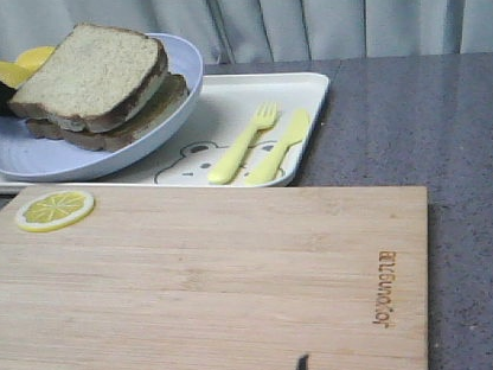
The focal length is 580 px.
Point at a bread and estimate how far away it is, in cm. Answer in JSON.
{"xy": [106, 71], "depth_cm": 53.6}
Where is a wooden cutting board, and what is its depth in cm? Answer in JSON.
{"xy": [115, 336], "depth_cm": 33.1}
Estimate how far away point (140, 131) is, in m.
0.509
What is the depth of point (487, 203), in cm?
43.3
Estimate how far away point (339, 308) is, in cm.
32.9
